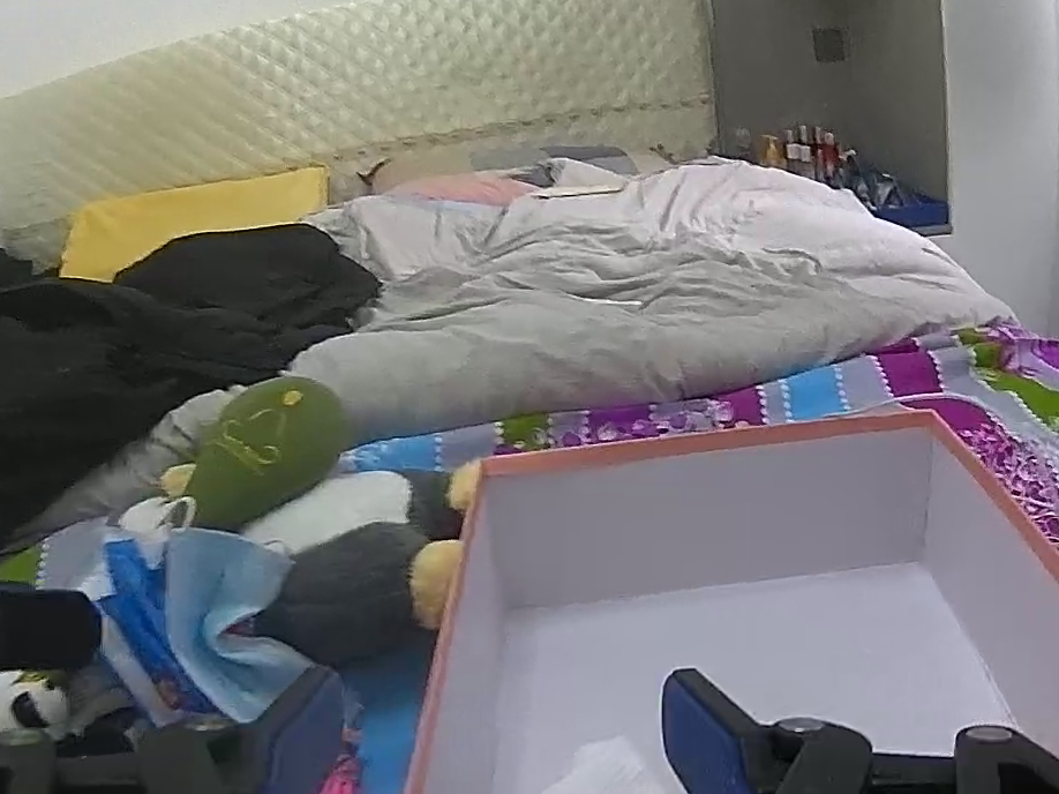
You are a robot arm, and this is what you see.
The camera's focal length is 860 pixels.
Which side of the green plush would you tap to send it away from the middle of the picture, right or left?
right
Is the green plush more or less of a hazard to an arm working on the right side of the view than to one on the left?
less
